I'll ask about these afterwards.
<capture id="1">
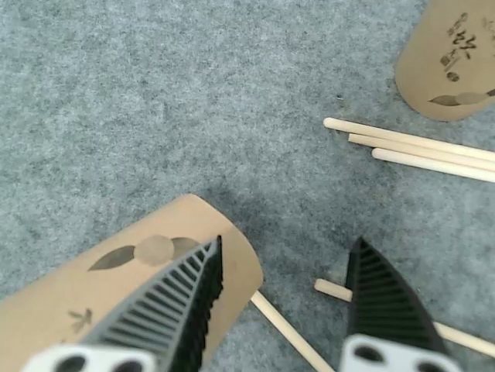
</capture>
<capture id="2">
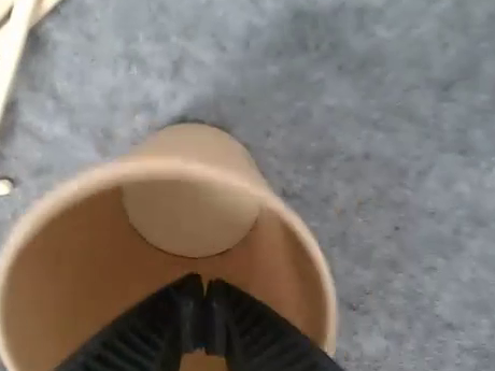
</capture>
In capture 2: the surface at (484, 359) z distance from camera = 21.7 cm
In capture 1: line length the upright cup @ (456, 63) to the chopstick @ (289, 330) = 14.9 cm
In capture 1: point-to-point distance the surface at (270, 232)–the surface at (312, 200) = 2.9 cm
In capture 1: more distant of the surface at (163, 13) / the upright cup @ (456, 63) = The surface at (163, 13)
